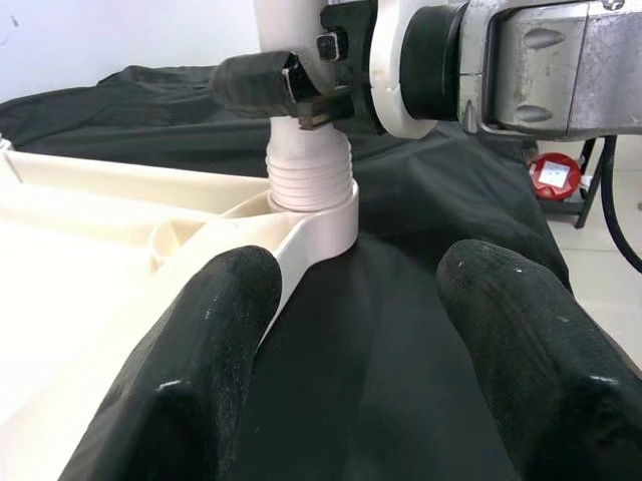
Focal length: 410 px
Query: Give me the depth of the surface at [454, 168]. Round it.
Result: 0.34 m
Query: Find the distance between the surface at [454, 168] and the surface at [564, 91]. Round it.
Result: 0.21 m
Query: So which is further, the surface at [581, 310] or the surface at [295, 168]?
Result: the surface at [295, 168]
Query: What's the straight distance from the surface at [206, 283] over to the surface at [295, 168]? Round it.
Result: 0.17 m
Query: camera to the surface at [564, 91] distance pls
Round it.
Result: 0.13 m
